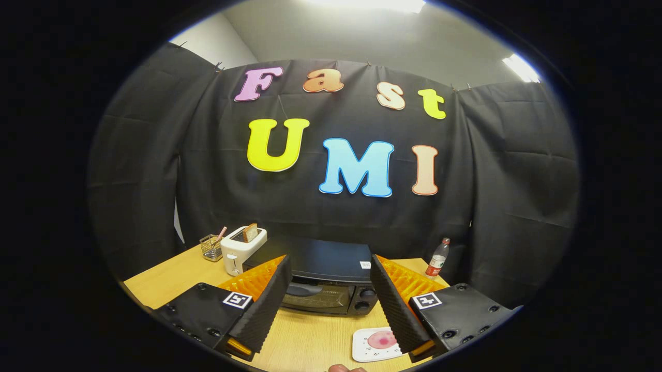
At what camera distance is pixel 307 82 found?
756 mm

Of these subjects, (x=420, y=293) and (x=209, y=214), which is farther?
(x=209, y=214)

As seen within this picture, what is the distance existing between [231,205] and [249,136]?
406mm

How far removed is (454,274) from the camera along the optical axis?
686 mm

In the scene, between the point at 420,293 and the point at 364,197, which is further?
the point at 364,197

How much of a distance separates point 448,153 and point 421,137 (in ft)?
0.680

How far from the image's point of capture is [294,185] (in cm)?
74.4

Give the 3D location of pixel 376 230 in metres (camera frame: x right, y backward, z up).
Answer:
(0.200, -0.772, -0.234)

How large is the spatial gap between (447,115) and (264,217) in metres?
1.289

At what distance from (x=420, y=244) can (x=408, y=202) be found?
297 millimetres

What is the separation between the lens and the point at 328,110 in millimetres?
764

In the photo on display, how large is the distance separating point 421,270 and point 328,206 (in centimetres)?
56.6

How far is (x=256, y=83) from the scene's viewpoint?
721 mm

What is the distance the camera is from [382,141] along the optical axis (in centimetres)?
78.0

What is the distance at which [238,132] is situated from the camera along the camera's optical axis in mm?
715

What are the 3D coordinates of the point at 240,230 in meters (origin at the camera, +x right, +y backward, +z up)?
(-0.370, -0.550, -0.184)

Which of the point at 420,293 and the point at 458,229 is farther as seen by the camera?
the point at 458,229

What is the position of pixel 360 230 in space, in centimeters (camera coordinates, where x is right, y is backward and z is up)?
(11.9, -76.6, -22.6)

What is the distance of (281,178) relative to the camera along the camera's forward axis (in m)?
0.739

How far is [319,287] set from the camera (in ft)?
0.930

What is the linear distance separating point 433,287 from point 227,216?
889 millimetres
